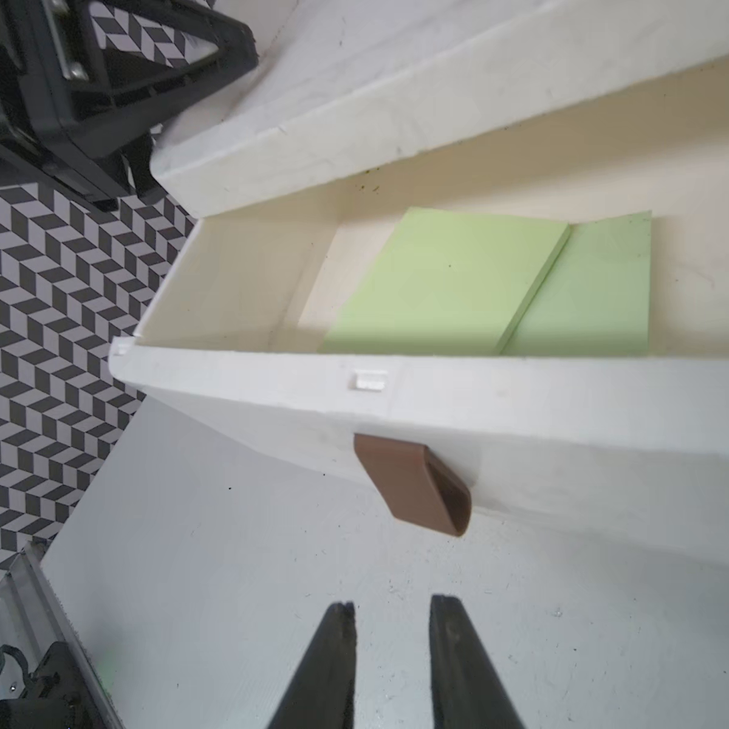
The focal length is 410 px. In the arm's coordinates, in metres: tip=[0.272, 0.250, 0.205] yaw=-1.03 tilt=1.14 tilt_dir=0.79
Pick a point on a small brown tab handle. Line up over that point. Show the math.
Small brown tab handle: at (423, 489)
Where the gripper would land: (520, 658)
Offset right in the picture ≈ 0.015 m (measured parallel to the ground, though from here the point appears left of the landing spot)
Offset up in the picture ≈ 0.025 m
Picture right, in the arm's axes = (cos(yaw), sin(yaw)) = (cos(-1.03), sin(-1.03)) = (0.515, -0.857)
Picture up, in the arm's axes = (-sin(yaw), cos(yaw)) = (0.857, 0.515)
Move = offset right × picture right + offset up × picture up = 0.015 × (0.515, -0.857) + 0.025 × (0.857, 0.515) = (0.029, 0.000) m
Target = tip + move = (0.272, 0.250) + (0.029, 0.000) = (0.301, 0.250) m
Length of the move = √(0.029² + 0.000²) = 0.029 m
Lined up before the move (within 0.02 m)? 0.029 ≥ 0.02, so no
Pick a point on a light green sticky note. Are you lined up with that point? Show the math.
Light green sticky note: at (585, 317)
Where the gripper would land: (520, 658)
Offset right in the picture ≈ 0.065 m
Offset up in the picture ≈ 0.077 m
Picture right, in the arm's axes = (cos(yaw), sin(yaw)) = (cos(-1.03), sin(-1.03)) = (0.515, -0.857)
Picture up, in the arm's axes = (-sin(yaw), cos(yaw)) = (0.857, 0.515)
Move = offset right × picture right + offset up × picture up = 0.065 × (0.515, -0.857) + 0.077 × (0.857, 0.515) = (0.099, -0.016) m
Target = tip + move = (0.272, 0.250) + (0.099, -0.016) = (0.371, 0.234) m
Length of the move = √(0.099² + (-0.016)²) = 0.100 m
Lined up (within 0.02 m)? 0.100 ≥ 0.02, so no
